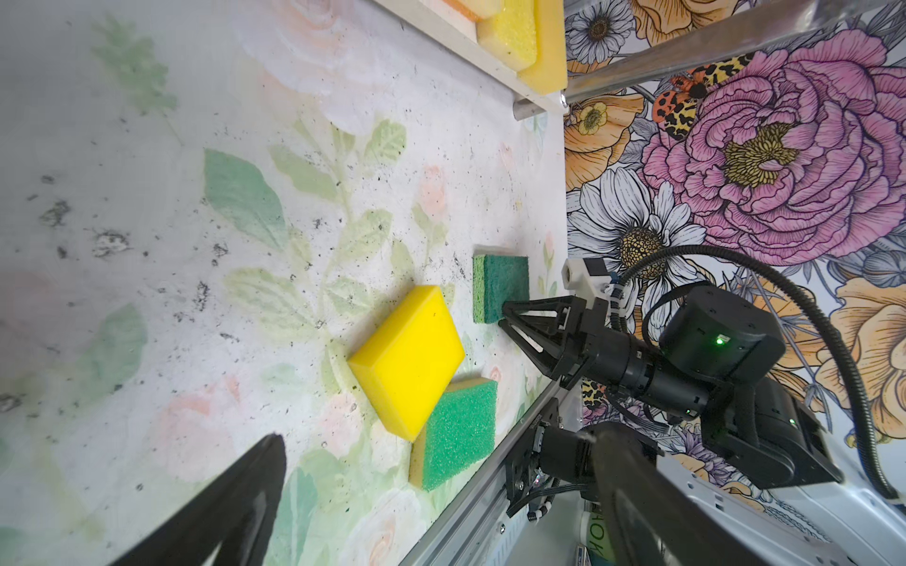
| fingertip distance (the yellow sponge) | 12.9 cm |
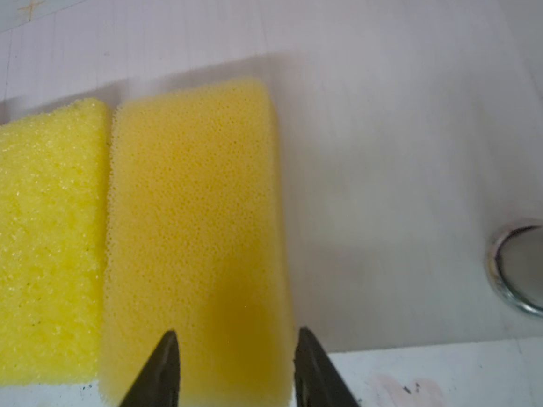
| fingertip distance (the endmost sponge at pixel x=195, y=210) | 4.7 cm |
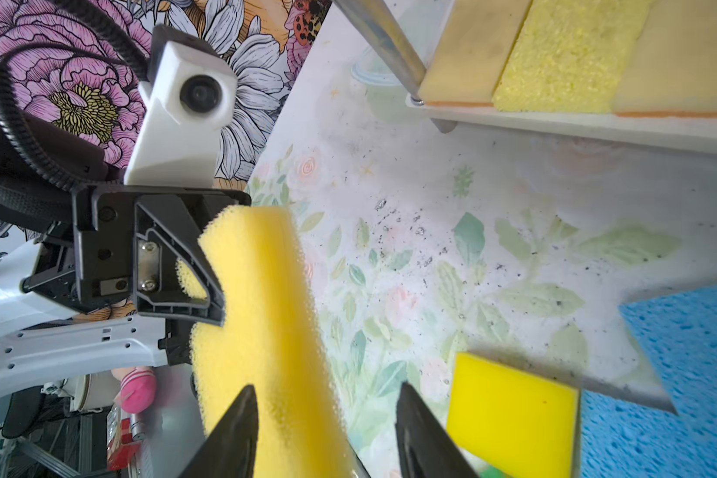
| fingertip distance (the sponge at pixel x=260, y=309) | 3.8 cm |
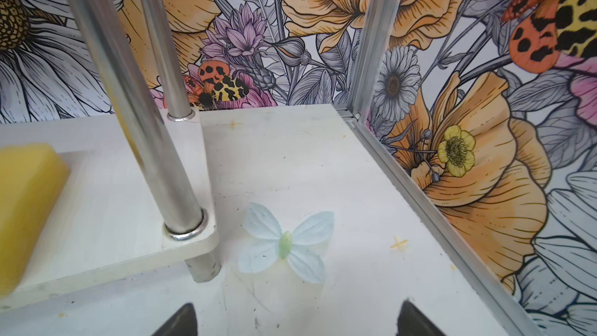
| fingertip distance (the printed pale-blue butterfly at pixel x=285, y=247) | 15.0 cm |
